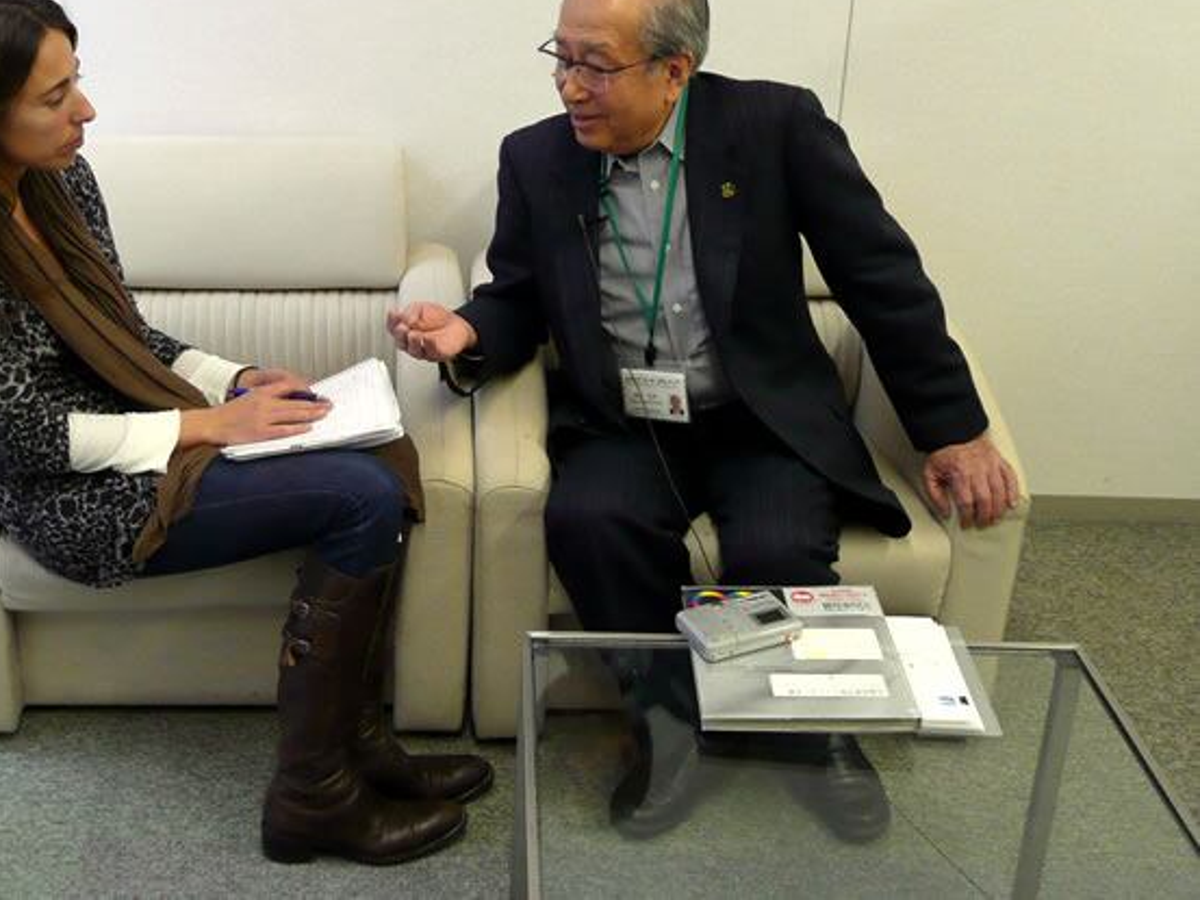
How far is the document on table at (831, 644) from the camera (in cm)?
184.3
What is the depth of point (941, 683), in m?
1.835
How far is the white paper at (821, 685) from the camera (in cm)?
178.6
